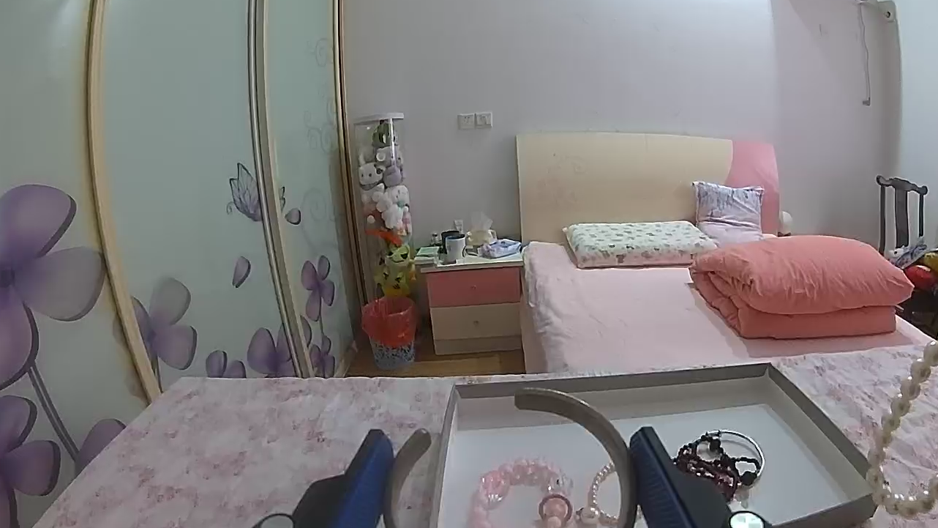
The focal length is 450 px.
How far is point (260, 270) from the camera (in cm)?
134.2
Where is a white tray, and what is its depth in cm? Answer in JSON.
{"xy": [813, 491], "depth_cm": 28.0}
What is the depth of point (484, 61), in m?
1.986
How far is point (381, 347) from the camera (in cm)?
201.6
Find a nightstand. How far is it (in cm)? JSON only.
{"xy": [475, 296], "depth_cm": 206.4}
